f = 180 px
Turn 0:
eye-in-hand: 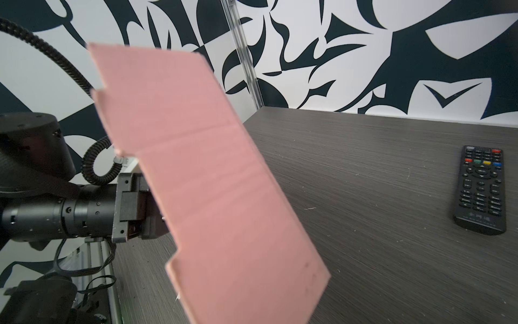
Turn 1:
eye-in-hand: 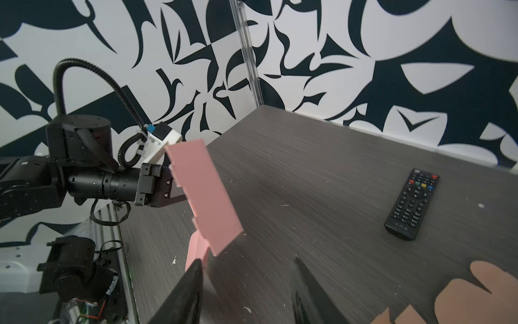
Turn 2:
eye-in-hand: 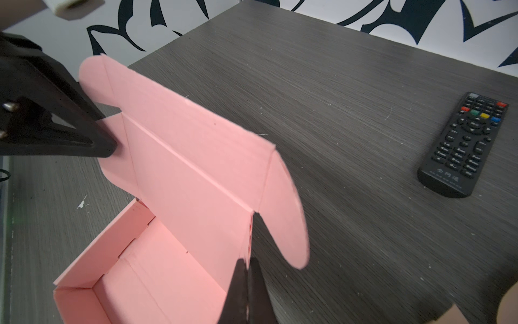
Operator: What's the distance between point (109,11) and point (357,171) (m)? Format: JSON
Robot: {"result_m": 0.656}
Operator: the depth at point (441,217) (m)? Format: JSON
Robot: {"result_m": 0.193}
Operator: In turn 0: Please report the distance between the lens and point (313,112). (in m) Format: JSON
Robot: {"result_m": 0.619}
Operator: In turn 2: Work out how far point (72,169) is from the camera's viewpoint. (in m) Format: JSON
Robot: {"result_m": 0.319}
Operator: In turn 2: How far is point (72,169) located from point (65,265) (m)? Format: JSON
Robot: {"result_m": 0.162}
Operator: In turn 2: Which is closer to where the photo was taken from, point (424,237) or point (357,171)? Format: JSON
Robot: {"result": "point (424,237)"}
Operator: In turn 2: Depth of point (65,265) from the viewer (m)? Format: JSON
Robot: {"result_m": 0.232}
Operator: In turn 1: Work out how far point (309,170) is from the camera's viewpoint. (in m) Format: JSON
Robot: {"result_m": 0.504}
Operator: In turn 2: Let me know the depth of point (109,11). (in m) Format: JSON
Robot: {"result_m": 0.460}
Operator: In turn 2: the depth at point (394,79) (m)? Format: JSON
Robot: {"result_m": 0.309}
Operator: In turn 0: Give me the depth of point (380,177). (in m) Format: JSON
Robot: {"result_m": 0.359}
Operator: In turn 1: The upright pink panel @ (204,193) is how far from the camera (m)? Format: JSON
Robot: {"result_m": 0.163}
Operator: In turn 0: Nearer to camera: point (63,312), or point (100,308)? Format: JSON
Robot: {"result": "point (63,312)"}
